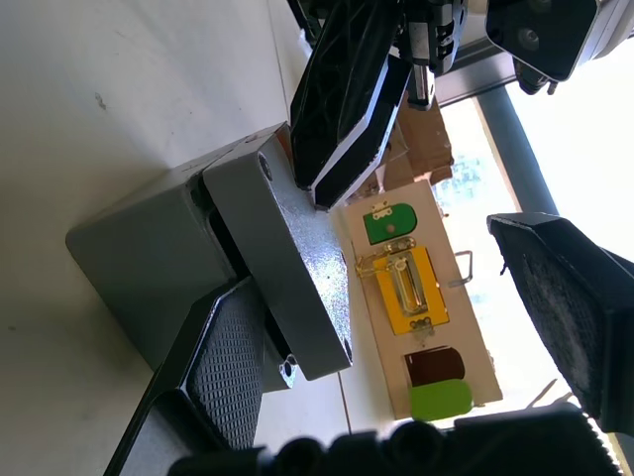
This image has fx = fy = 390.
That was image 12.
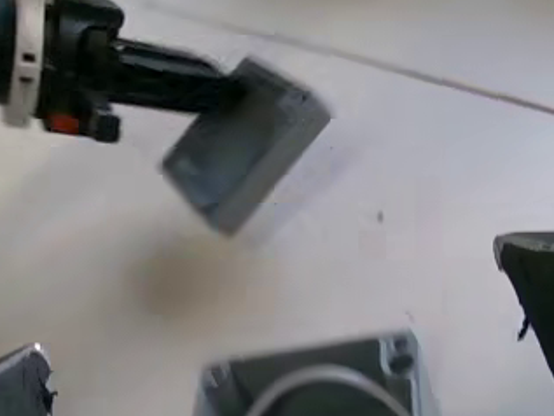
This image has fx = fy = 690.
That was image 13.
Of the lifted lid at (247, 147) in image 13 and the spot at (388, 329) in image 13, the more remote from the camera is the lifted lid at (247, 147) in image 13.
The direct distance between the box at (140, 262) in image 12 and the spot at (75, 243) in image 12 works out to 17 millimetres.
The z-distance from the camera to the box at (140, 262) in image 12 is 103 millimetres.
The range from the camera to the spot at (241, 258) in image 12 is 107 millimetres.
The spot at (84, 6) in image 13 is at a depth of 287 millimetres.
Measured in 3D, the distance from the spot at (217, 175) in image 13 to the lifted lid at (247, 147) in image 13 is 18 millimetres.
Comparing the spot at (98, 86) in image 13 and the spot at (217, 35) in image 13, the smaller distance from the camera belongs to the spot at (98, 86) in image 13.
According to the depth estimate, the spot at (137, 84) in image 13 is 299 millimetres from the camera.
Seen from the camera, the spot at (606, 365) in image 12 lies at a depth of 61 millimetres.
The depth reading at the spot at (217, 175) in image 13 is 303 millimetres.
